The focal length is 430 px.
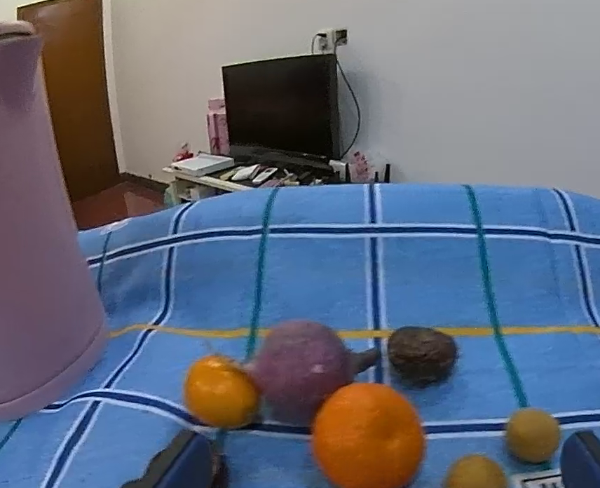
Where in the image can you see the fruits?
(368, 437)

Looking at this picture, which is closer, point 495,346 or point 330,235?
point 495,346

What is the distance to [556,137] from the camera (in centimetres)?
114.2

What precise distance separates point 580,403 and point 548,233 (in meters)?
0.145

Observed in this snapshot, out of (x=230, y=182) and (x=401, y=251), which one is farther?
(x=230, y=182)

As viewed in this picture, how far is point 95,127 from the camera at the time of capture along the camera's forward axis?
3.913 m

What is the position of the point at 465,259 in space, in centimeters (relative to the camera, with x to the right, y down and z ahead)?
(11.5, 0.9, 28.4)

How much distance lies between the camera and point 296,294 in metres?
0.285

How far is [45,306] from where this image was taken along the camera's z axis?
0.231m

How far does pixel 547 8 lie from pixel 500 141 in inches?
19.63

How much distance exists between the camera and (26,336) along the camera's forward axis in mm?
221

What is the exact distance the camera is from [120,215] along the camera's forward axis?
10.767ft

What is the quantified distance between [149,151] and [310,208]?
358.0 centimetres

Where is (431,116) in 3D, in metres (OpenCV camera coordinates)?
(0.460, -0.482, 1.477)

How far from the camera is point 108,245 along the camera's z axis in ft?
1.175

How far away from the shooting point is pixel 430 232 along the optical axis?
0.978ft

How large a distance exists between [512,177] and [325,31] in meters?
0.997

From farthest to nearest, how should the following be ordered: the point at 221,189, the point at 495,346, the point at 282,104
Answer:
the point at 221,189
the point at 282,104
the point at 495,346
